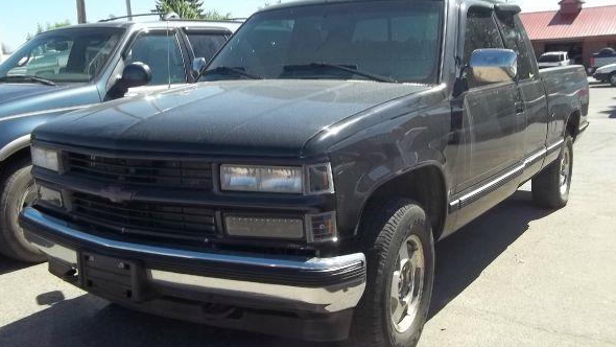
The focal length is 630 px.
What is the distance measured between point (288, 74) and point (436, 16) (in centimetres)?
98

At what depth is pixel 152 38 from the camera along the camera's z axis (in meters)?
5.87

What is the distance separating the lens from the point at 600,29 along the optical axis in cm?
4197

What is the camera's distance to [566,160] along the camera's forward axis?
6559 mm

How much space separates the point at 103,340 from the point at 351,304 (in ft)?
5.56

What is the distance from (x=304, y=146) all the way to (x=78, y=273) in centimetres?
130

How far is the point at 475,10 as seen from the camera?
172 inches

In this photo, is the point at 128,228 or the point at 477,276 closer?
the point at 128,228

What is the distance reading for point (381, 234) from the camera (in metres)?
2.82

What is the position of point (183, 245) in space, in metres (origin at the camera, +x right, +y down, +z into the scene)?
(-0.54, 0.31, 2.70)

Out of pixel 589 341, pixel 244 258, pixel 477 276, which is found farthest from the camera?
pixel 477 276

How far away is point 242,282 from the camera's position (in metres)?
2.52

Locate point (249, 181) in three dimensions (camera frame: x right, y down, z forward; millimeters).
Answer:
(-243, 32, 2578)

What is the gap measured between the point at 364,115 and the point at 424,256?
946mm

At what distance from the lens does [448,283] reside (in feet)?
14.4

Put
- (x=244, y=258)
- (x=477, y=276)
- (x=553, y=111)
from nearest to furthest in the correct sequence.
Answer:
(x=244, y=258)
(x=477, y=276)
(x=553, y=111)

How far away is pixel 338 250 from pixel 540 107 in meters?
3.20

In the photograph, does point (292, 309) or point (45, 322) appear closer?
point (292, 309)

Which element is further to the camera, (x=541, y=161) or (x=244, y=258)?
(x=541, y=161)

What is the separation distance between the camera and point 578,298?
410 centimetres

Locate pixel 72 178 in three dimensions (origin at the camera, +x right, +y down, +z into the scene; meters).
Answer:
(-1.16, 0.02, 3.08)

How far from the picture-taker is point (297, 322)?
103 inches

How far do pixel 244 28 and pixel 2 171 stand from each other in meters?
2.05
